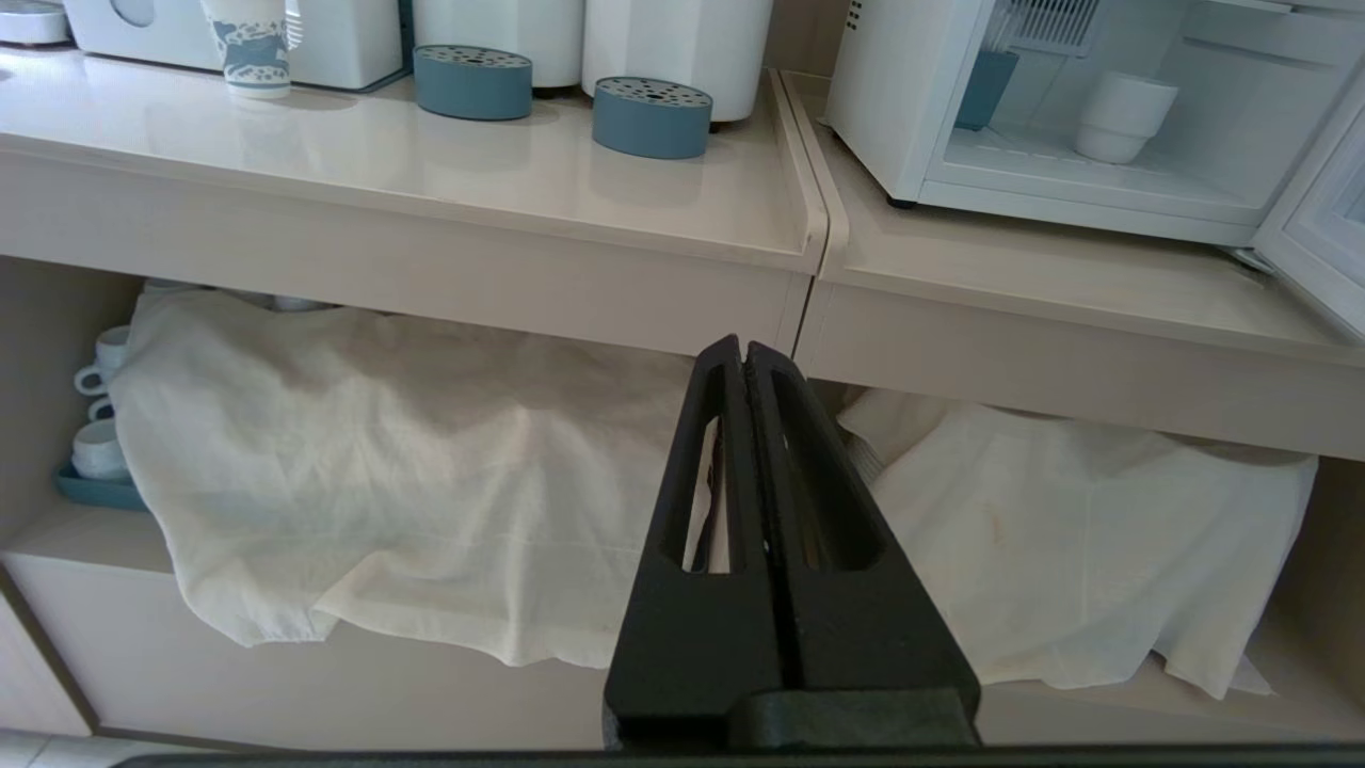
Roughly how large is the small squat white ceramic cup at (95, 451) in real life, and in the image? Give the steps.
Real size ≈ 7.0 cm
Edge pixels: (88, 424), (104, 479)
Size in the image = √((104 − 88)² + (479 − 424)²) = 57 px
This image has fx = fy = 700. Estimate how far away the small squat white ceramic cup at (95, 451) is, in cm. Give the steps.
Distance from the camera = focal length × real size ÷ size in the image = 700 × 7.0 ÷ 57 = 86.0 cm
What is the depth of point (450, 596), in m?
0.801
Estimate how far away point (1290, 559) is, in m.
0.997
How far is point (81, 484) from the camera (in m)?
0.833
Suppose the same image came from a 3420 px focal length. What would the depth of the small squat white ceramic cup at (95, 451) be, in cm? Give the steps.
Distance from the camera = focal length × real size ÷ size in the image = 3420 × 7.0 ÷ 57 = 420.0 cm
